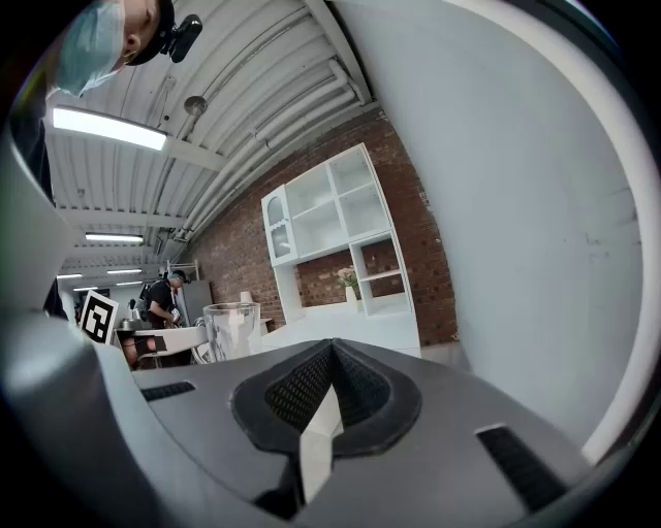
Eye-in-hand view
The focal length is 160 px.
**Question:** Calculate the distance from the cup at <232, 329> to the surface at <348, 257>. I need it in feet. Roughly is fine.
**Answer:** approx 4 feet

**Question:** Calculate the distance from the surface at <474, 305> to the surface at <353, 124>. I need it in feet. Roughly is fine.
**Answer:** approx 6 feet

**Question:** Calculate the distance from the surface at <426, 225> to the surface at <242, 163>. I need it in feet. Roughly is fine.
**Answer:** approx 7 feet

